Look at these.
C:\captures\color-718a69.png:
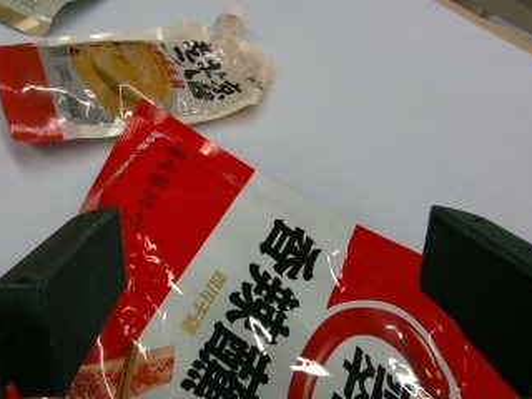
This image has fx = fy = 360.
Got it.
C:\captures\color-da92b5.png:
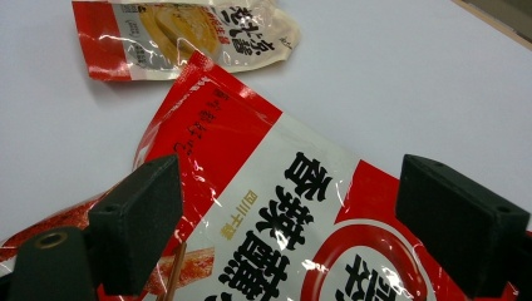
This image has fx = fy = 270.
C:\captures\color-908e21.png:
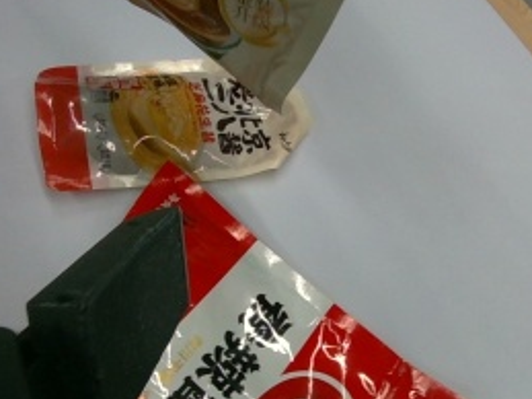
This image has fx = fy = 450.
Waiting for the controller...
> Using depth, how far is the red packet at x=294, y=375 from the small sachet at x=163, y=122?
Roughly 162 millimeters.
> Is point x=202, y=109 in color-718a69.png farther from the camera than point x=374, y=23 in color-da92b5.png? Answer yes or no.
No.
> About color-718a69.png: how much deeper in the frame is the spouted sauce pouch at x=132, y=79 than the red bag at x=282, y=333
Roughly 51 millimeters.
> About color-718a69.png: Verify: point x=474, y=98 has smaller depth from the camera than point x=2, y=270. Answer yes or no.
No.
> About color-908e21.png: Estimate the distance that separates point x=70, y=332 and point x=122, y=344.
Roughly 10 millimeters.
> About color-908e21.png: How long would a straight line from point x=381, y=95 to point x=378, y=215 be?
Roughly 104 millimeters.
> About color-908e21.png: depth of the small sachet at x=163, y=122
Roughly 274 millimeters.
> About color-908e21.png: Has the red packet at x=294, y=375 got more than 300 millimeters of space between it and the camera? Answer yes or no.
No.
